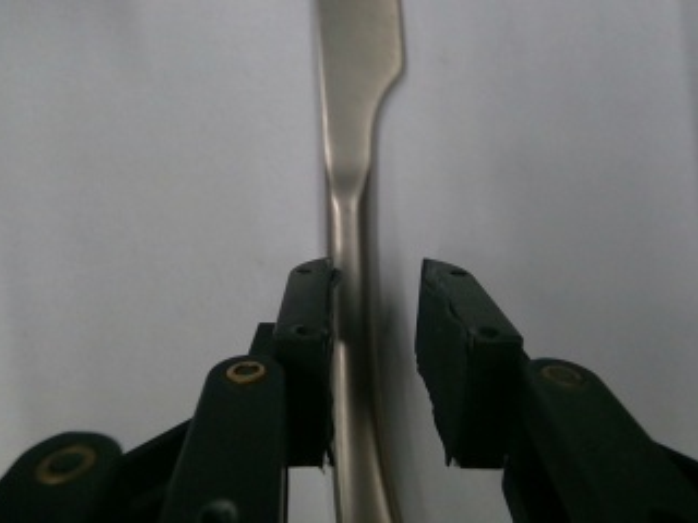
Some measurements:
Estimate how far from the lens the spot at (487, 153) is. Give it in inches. Approximately 4.7in
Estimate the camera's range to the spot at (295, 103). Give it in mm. Approximately 117mm
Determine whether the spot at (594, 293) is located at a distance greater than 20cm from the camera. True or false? False
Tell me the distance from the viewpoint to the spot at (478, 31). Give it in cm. Approximately 11.7cm
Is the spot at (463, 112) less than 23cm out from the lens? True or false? True
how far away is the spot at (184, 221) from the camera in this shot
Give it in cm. Approximately 11.8cm
